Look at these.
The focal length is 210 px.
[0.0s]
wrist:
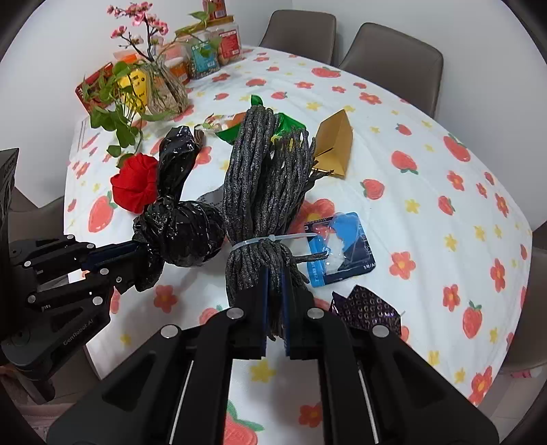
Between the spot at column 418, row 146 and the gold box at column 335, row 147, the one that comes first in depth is the gold box at column 335, row 147.
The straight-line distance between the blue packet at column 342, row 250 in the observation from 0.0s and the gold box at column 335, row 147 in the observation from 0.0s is 12cm.
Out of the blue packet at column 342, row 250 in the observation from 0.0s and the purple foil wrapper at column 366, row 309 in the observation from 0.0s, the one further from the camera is the blue packet.
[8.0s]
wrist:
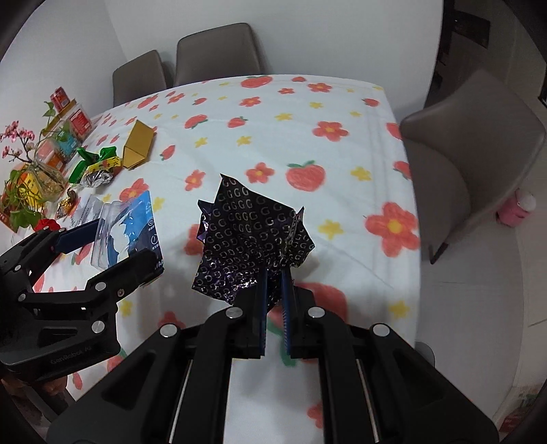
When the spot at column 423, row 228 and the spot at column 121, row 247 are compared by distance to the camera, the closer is the spot at column 121, row 247.
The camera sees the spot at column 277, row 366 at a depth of 15cm.
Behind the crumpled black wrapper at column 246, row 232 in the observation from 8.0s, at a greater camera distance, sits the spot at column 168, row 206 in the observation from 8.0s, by 13cm.
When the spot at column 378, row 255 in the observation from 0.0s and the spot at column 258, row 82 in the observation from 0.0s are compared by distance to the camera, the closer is the spot at column 378, row 255 in the observation from 0.0s.
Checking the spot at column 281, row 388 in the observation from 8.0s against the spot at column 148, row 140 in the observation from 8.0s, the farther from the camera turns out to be the spot at column 148, row 140 in the observation from 8.0s.
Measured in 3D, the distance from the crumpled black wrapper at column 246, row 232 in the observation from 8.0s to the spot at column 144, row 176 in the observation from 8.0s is 28cm.
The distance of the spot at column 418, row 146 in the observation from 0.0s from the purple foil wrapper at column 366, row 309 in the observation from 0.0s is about 32cm.
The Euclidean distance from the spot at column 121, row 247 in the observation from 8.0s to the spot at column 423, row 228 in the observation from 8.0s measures 67cm.
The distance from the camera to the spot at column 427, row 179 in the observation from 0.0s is 27cm.
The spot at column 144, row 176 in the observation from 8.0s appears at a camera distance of 30cm.
